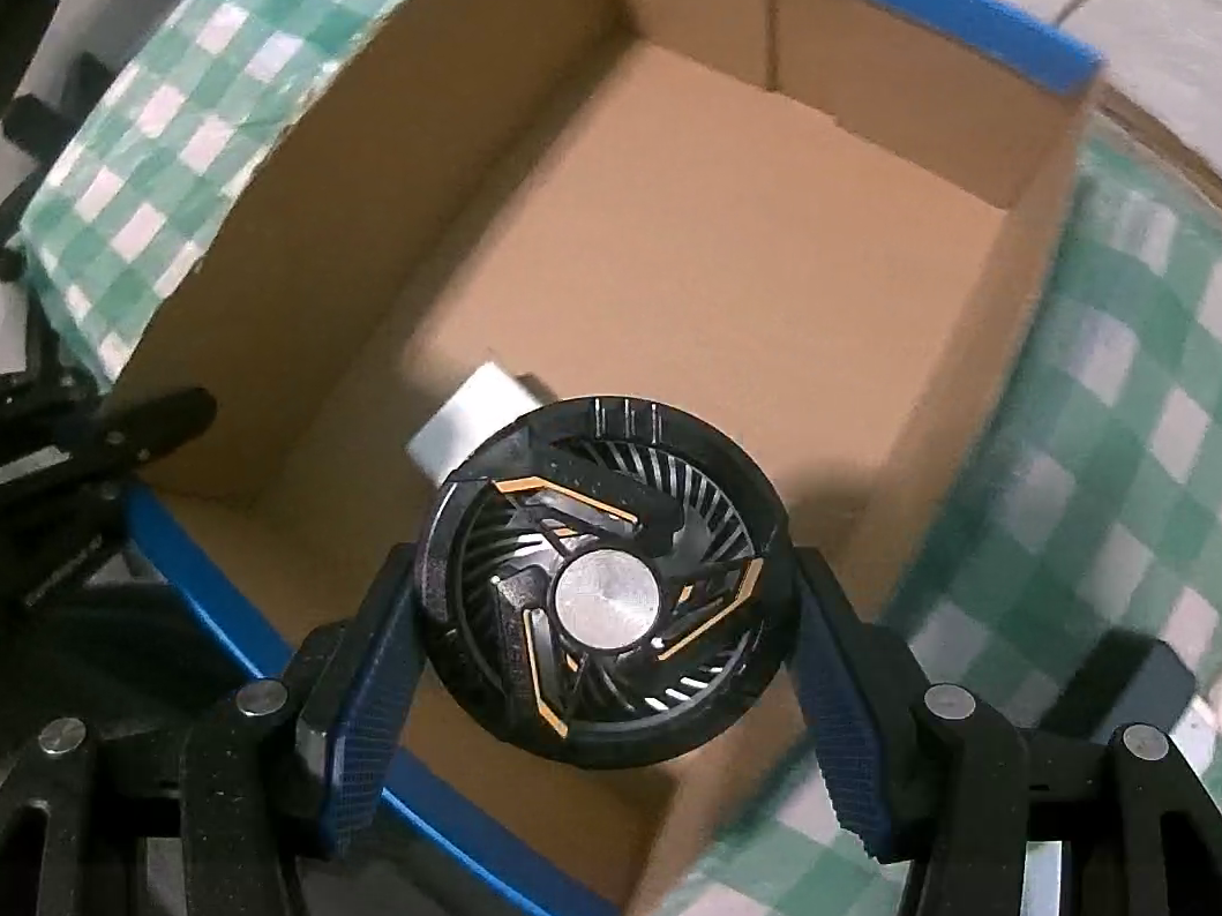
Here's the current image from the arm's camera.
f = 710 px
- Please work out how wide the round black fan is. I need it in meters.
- The physical width of the round black fan comes out to 0.056 meters.
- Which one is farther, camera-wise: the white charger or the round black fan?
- Between the white charger and the round black fan, the greater distance from the camera belongs to the white charger.
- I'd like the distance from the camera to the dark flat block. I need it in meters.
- The distance from the camera to the dark flat block is 0.194 meters.
